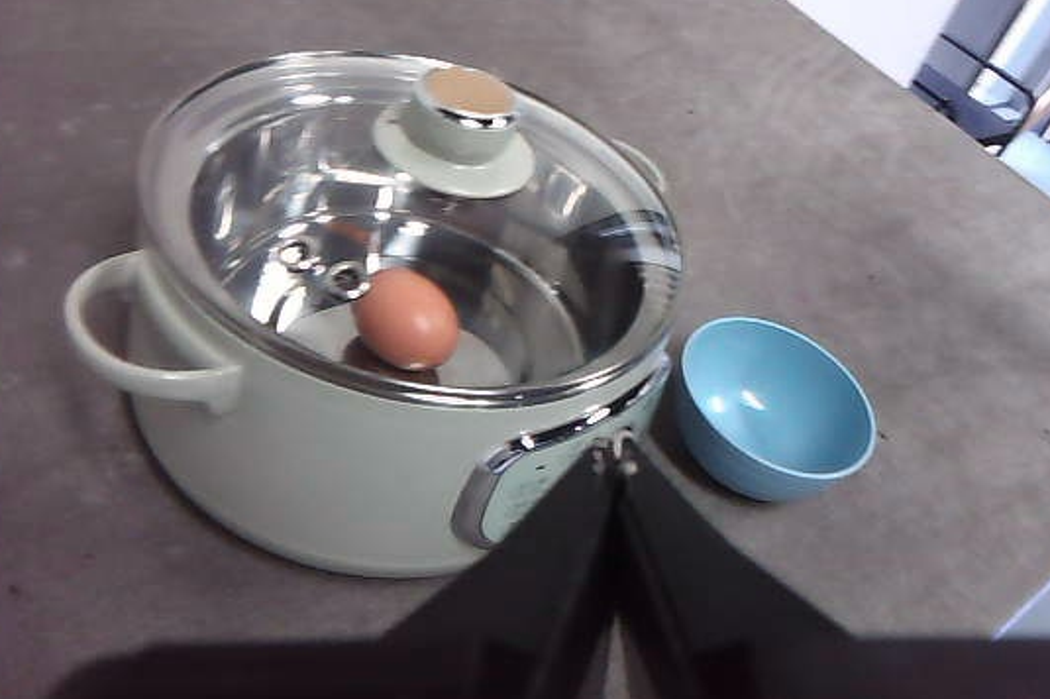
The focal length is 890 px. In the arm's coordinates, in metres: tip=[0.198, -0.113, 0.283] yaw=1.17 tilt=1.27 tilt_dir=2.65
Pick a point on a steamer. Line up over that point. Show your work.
Steamer: pixel (366, 462)
Going straight down, the gripper lands: below the image
Gap right in the image ≈ -0.044 m
Gap up in the image ≈ 0.134 m
Image right, in the arm's axes = (cos(yaw), sin(yaw)) = (cos(1.17), sin(1.17)) = (0.390, 0.921)
Image up, in the arm's axes = (-sin(yaw), cos(yaw)) = (-0.921, 0.390)
Move = gap right × image right + gap up × image up = -0.044 × (0.390, 0.921) + 0.134 × (-0.921, 0.390) = (-0.141, 0.012) m
New position = tip + move = (0.198, -0.113) + (-0.141, 0.012) = (0.057, -0.101) m
Distance to move = √((-0.141)² + 0.012²) = 0.142 m
Lined up before moving (within 0.02 m)? 0.142 ≥ 0.02, so no
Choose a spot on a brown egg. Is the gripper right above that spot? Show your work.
Brown egg: pixel (407, 317)
Going straight down, the gripper lands: below the image
Gap right in the image ≈ -0.044 m
Gap up in the image ≈ 0.233 m
Image right, in the arm's axes = (cos(yaw), sin(yaw)) = (cos(1.17), sin(1.17)) = (0.390, 0.921)
Image up, in the arm's axes = (-sin(yaw), cos(yaw)) = (-0.921, 0.390)
Move = gap right × image right + gap up × image up = -0.044 × (0.390, 0.921) + 0.233 × (-0.921, 0.390) = (-0.232, 0.050) m
New position = tip + move = (0.198, -0.113) + (-0.232, 0.050) = (-0.034, -0.063) m
Distance to move = √((-0.232)² + 0.050²) = 0.237 m
Lined up (within 0.02 m)? 0.237 ≥ 0.02, so no
